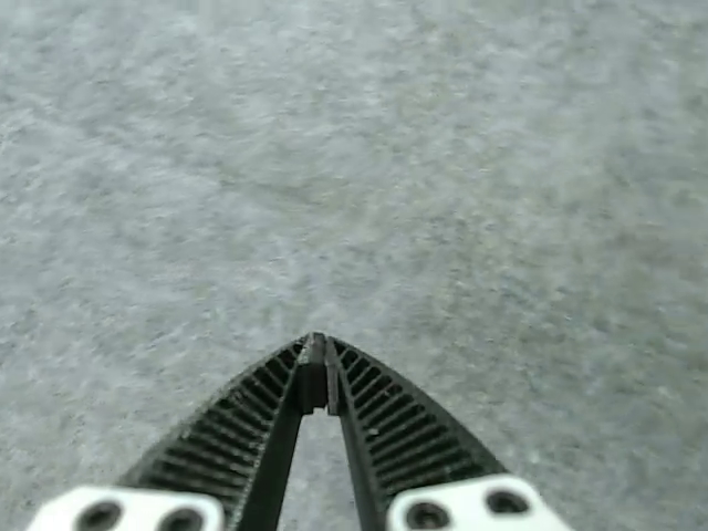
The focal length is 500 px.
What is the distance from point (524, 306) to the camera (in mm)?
185

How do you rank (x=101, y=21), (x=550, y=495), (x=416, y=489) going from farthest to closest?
(x=101, y=21)
(x=550, y=495)
(x=416, y=489)

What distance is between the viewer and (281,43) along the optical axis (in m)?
0.201

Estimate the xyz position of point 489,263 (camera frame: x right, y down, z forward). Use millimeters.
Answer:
(55, 1, 187)

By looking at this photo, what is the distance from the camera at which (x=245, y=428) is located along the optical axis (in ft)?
0.304

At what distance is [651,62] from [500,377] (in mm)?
133

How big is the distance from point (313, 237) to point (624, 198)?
0.116m

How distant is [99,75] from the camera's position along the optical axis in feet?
0.668

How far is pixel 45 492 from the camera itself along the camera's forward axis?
0.612 feet

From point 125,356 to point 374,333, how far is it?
9.4cm

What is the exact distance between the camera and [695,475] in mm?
176

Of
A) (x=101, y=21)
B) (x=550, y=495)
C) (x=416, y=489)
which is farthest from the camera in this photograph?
(x=101, y=21)

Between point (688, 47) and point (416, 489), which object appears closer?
point (416, 489)

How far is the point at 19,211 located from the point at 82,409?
3.20 inches

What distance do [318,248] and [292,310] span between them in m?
0.025

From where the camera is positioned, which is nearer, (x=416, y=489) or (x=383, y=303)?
(x=416, y=489)

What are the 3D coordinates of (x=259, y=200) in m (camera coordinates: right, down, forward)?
(-0.032, -0.023, 0.194)

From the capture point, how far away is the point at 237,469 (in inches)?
3.28

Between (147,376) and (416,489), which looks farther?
(147,376)

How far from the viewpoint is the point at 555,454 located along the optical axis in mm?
179

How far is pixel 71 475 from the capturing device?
187 mm

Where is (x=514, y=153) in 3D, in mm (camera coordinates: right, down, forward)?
(65, -40, 190)

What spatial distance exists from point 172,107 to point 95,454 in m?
0.135
